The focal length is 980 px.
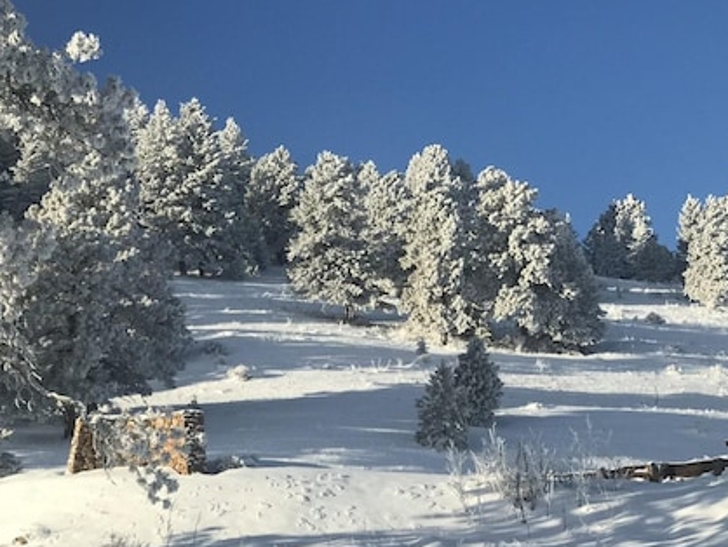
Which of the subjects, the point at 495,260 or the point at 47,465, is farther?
the point at 495,260

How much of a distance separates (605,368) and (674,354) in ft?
20.9

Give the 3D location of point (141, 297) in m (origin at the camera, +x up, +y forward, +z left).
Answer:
(-0.69, 28.31, 6.53)

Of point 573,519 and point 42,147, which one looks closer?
point 42,147

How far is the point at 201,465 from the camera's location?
14.8 metres

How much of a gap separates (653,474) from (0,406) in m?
16.9

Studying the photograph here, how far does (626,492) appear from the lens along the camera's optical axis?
47.0ft

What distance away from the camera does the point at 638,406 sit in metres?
33.1

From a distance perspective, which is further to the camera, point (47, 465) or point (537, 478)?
point (47, 465)

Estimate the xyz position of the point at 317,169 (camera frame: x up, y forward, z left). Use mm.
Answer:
(6230, 58618, 2787)

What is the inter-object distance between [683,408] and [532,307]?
51.5 feet

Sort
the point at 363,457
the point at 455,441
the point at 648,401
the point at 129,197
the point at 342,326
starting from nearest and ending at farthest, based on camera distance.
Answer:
the point at 363,457 → the point at 455,441 → the point at 129,197 → the point at 648,401 → the point at 342,326

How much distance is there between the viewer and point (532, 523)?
12989 millimetres

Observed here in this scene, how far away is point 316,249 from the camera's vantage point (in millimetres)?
53857

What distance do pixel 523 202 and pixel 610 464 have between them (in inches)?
1371

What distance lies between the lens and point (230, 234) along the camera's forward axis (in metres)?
60.4

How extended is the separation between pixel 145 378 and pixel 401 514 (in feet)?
51.1

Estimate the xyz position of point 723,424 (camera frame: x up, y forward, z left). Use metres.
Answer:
(-4.62, 30.73, -10.98)

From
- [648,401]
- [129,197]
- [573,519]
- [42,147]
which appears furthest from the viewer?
[648,401]

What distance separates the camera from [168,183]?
2312 inches

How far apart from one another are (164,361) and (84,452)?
13.0m

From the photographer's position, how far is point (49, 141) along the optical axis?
10211mm

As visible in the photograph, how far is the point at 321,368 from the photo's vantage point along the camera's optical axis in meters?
36.0
